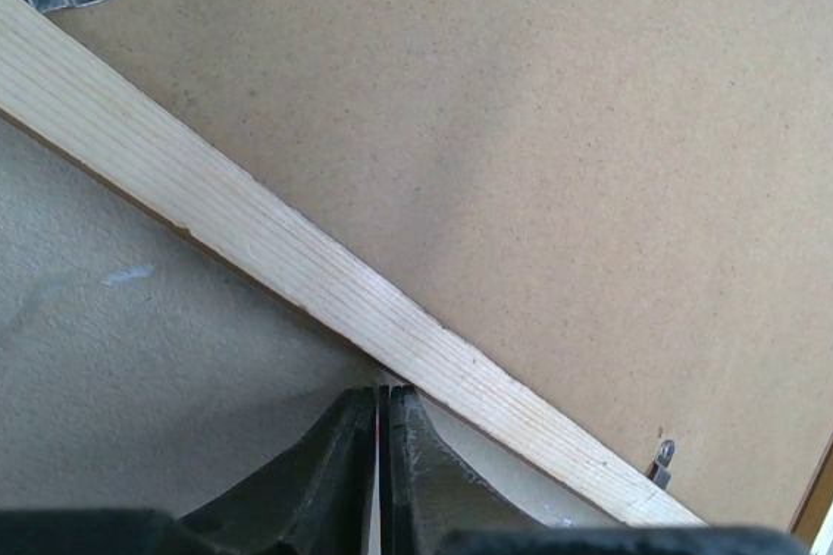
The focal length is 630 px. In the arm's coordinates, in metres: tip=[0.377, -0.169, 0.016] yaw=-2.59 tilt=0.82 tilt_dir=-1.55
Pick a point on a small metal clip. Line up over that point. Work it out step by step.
Small metal clip: pixel (660, 473)
Where the gripper would land: (378, 401)
Error right in the image ≈ 0.100 m
Error up in the image ≈ -0.039 m
Image right, in the arm's axes = (cos(yaw), sin(yaw)) = (cos(-2.59), sin(-2.59)) = (-0.852, -0.524)
Image up, in the arm's axes = (-sin(yaw), cos(yaw)) = (0.524, -0.852)
Move = error right * image right + error up * image up = 0.100 * (-0.852, -0.524) + (-0.039) * (0.524, -0.852) = (-0.106, -0.019) m
Goal = tip + move = (0.377, -0.169) + (-0.106, -0.019) = (0.271, -0.188) m
Distance to move = sqrt((-0.106)^2 + (-0.019)^2) = 0.108 m
Lined up before the move (within 0.02 m)? 0.108 >= 0.02, so no
